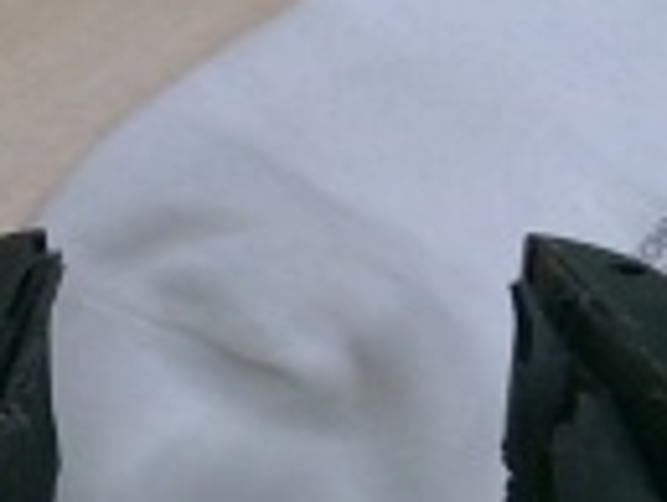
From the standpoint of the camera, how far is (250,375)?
5.36 inches

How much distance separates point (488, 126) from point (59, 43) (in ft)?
0.206

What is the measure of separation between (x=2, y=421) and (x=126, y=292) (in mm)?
58

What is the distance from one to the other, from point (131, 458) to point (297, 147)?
0.177 feet

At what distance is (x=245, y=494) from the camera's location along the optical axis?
5.10 inches

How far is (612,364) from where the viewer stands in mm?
88

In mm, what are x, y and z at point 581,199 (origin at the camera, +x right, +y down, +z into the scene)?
(34, -7, 163)

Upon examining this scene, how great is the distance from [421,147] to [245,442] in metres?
0.052

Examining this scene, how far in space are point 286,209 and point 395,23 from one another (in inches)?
1.51

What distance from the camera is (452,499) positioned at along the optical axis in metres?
0.123

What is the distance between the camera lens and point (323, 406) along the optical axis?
0.445ft

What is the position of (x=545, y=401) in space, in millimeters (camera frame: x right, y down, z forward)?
(18, 13, 99)

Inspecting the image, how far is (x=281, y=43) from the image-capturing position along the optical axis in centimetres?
16.2

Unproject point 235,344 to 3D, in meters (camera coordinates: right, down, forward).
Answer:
(-0.012, 0.011, 0.137)

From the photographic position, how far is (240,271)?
0.141 m

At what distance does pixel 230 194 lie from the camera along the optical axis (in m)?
0.147

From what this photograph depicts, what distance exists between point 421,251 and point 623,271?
0.181ft

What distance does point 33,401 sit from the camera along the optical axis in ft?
0.291
